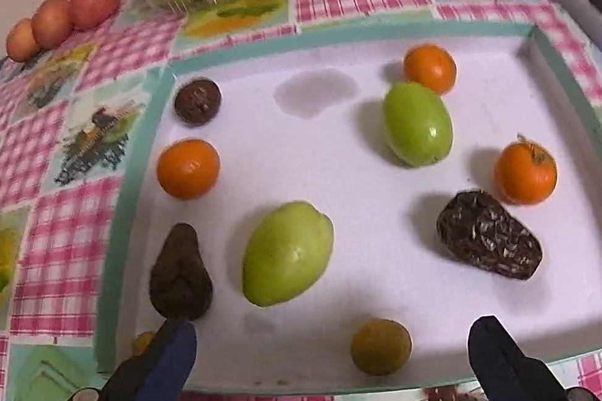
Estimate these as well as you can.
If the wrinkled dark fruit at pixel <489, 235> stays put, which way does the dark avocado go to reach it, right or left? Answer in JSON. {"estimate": "right"}
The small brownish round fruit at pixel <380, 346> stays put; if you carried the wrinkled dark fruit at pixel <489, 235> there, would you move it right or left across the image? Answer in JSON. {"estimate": "left"}
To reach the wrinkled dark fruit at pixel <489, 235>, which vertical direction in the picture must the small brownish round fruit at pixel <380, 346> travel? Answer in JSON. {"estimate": "up"}
